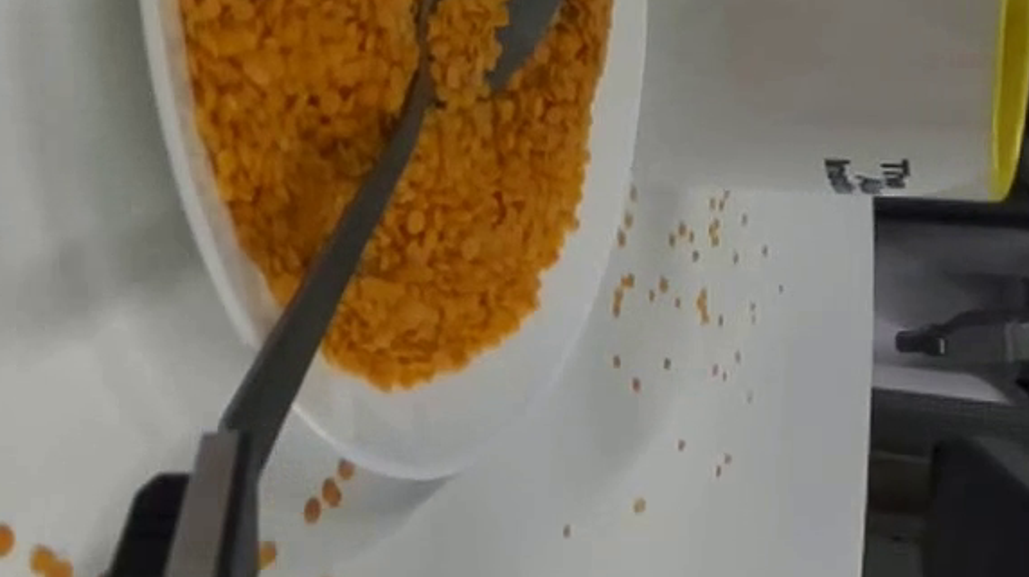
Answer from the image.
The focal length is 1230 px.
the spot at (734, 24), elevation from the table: 3.2 centimeters
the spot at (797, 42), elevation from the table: 4.8 centimeters
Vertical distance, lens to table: 12.1 centimeters
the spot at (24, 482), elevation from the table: 0.0 centimeters
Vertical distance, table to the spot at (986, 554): 11.1 centimeters
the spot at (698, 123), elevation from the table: 2.2 centimeters
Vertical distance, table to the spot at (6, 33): 0.0 centimeters
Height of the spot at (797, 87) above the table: 4.8 centimeters
